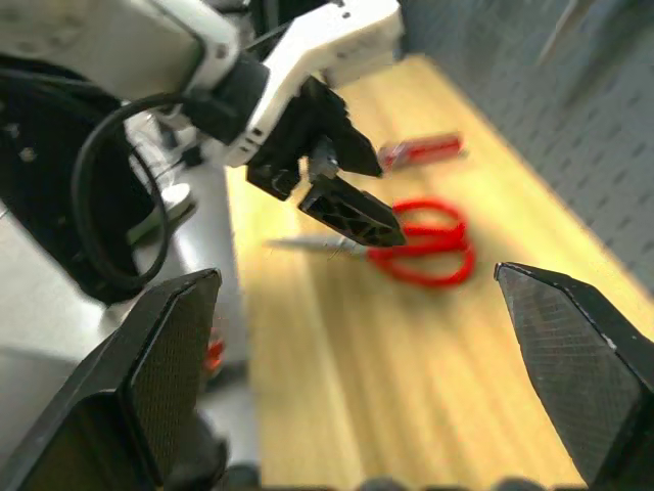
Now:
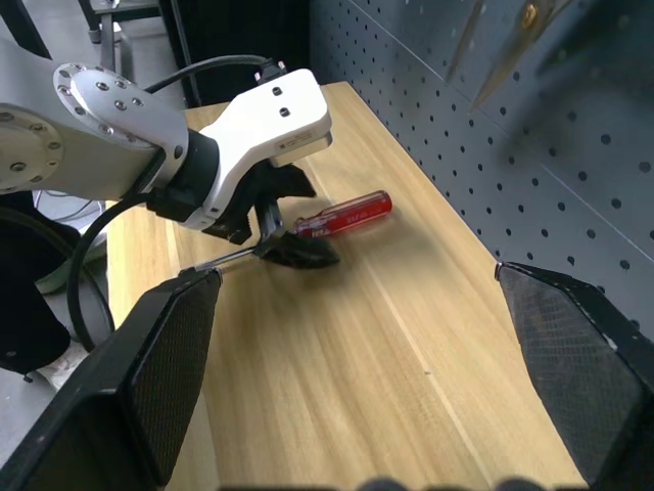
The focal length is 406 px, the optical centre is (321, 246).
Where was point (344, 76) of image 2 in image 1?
[423, 48]
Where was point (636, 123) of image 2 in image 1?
out of view
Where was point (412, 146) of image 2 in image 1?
[482, 104]
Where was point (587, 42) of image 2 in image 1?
out of view
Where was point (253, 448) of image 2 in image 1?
[334, 303]
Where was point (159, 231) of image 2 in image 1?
hidden
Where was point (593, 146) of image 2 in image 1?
[650, 75]
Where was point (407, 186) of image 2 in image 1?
[474, 138]
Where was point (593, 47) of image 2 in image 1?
out of view
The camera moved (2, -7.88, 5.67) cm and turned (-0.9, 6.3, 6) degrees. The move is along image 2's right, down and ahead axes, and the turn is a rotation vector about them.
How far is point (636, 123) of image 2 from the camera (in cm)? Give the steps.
In image 1: out of view, so can't triangulate
Depth by eye ≈ 19.0 cm
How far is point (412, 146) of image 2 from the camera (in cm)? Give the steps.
In image 1: (482, 104)
Lens distortion: small
Corrected for the turn = (482, 104) rotated by (0.9, -6.3, -6) degrees = (418, 88)
Shift in y = 88 - 146 = -58 px
Pixels from centre = 88 - 246 = -158 px
Depth = (focal length * move down - pixels from centre * move ahead) / shift = (406 * (-7.88) - (-158) * 5.67) / (-58) = (-3199.28 - (-895.86)) / (-58) = -2303.42 / (-58) = 39.7 cm
